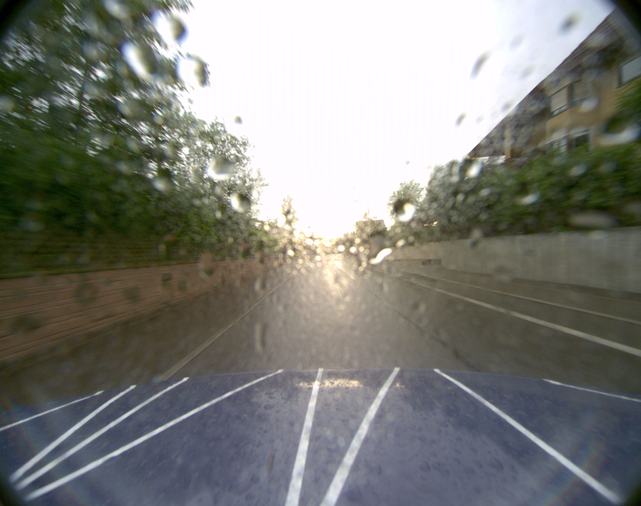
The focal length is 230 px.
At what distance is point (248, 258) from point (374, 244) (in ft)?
60.9

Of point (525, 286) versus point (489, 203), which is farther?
point (489, 203)

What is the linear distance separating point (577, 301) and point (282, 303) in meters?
8.29

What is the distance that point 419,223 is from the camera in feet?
110

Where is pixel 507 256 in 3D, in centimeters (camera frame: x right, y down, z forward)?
(759, 5, 918)

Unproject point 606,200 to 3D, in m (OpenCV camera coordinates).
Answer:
(7.81, -1.51, 6.17)

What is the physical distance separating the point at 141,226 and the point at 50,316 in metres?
3.01

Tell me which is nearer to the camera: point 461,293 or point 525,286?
point 525,286

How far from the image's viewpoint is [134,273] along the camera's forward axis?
5467 millimetres

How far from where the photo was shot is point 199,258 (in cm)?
919

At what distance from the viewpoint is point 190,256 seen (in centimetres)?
874

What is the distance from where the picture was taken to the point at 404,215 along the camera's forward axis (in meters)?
36.4

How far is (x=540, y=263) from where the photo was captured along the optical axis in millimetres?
7811

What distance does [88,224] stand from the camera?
15.7ft

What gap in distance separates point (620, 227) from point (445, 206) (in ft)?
28.2

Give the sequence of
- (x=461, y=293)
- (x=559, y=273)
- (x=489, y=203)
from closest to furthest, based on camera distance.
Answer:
(x=559, y=273)
(x=489, y=203)
(x=461, y=293)

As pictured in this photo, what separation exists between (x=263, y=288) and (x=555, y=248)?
11.1m

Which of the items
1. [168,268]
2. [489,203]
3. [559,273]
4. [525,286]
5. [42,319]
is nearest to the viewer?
[42,319]

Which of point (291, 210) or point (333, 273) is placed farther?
point (291, 210)

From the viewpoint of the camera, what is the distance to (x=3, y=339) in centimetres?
318

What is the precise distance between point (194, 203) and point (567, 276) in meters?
12.9

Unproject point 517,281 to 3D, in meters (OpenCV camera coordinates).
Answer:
(7.67, 1.03, 8.82)

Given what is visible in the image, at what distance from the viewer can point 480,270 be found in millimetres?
10806
